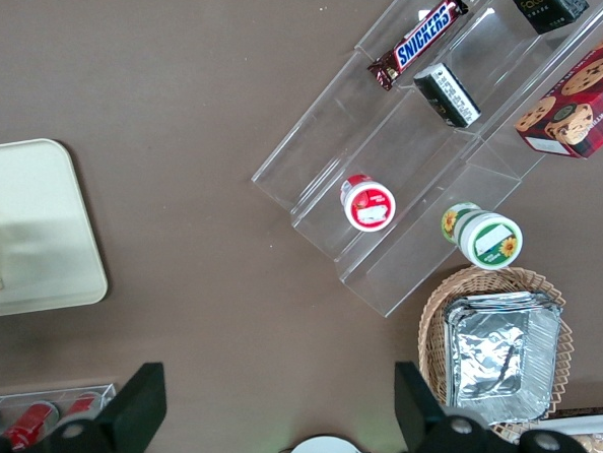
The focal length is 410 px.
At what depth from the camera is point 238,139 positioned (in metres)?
0.580

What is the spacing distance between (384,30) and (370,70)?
0.078 metres

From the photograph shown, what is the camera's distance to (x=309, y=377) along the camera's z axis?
693mm

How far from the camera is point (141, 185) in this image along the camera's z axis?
596mm

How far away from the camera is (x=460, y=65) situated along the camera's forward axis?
0.548 meters

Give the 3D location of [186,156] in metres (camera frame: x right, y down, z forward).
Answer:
(-0.167, -0.101, 0.586)

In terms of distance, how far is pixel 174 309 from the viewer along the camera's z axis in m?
0.652

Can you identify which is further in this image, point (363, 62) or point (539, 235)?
point (539, 235)

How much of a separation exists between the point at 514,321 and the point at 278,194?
398 millimetres

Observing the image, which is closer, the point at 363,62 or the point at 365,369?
the point at 363,62

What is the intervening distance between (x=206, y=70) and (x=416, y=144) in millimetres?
315

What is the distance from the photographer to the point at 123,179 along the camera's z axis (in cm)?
59.3

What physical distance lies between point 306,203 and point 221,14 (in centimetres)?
27.5

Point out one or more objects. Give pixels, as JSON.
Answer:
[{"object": "tray", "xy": [39, 219]}]

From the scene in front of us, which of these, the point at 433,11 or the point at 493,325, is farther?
the point at 493,325

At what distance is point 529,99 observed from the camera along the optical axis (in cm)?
55.4

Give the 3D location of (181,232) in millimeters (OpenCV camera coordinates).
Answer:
(-183, 8, 615)

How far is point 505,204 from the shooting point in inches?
24.09
